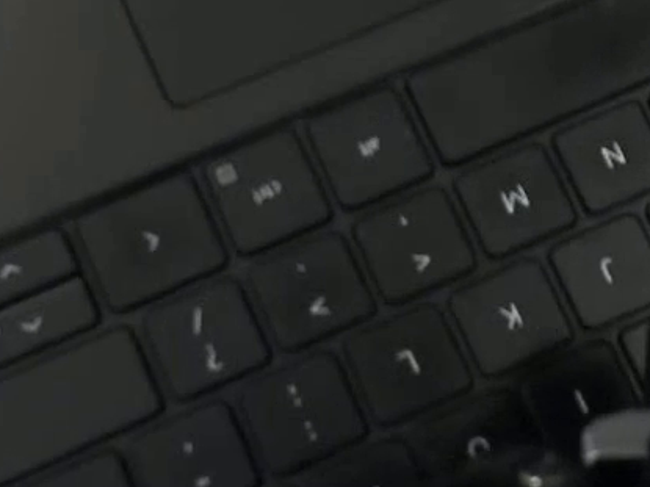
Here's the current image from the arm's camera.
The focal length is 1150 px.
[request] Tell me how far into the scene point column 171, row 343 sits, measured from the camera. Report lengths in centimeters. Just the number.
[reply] 19.2
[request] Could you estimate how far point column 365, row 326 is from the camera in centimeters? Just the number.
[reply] 19.2
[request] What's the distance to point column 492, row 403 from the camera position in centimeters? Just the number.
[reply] 18.7
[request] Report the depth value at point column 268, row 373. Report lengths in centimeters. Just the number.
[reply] 19.1
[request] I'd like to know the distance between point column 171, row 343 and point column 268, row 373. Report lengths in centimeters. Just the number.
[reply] 1.6
